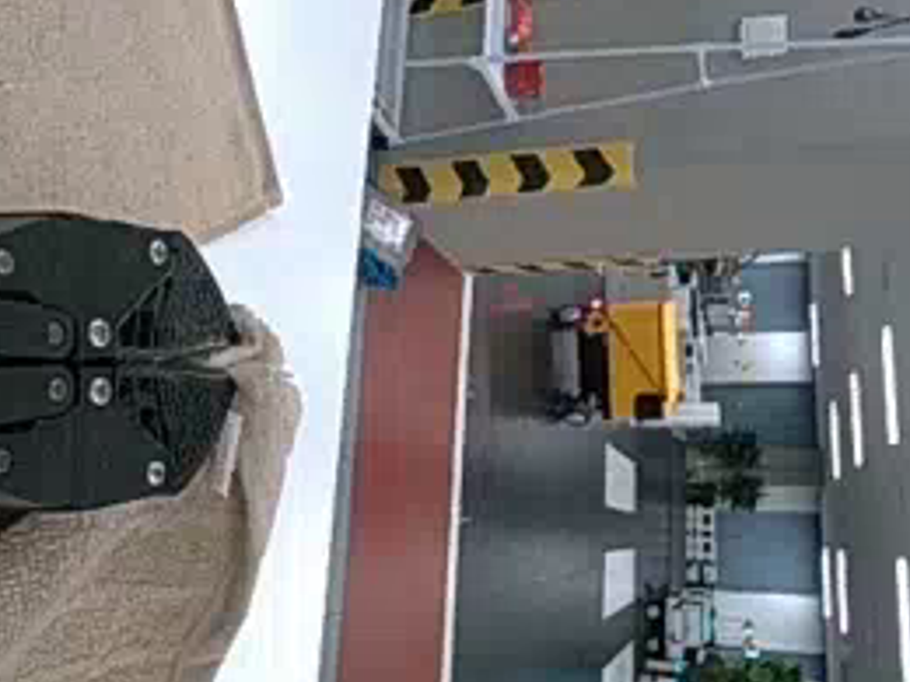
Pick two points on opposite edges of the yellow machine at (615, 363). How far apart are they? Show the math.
Physical size ≈ 67.8 cm
Edge pixels: (613, 306), (618, 418)
Size in the image = √((618 − 613)² + (418 − 306)²) = 112 px
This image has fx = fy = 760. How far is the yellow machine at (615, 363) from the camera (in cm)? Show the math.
Distance = focal length × physical size / size in the image = 760 × 67.8 / 112 = 460.1 cm
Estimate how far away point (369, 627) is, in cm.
234.9
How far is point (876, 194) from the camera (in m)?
2.224
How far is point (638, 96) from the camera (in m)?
2.060
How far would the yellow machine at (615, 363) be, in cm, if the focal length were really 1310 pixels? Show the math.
Distance = focal length × physical size / size in the image = 1310 × 67.8 / 112 = 793.0 cm
